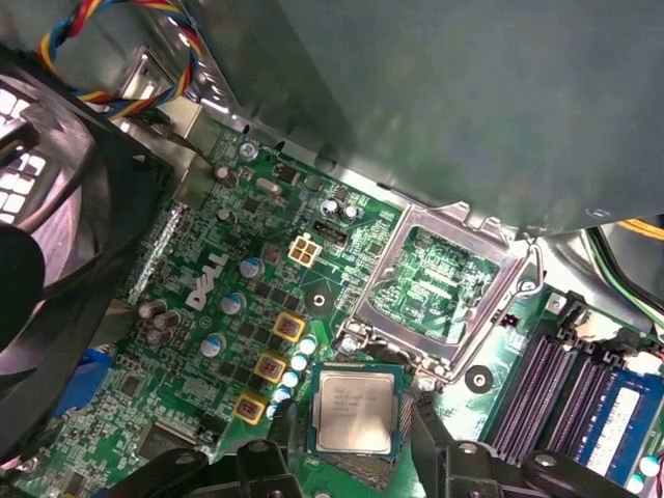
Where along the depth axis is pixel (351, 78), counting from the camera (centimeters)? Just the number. 10.4
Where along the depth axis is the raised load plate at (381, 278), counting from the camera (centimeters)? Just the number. 16.1
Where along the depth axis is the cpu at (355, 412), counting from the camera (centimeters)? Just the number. 16.3
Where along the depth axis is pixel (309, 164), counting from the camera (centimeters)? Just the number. 18.6
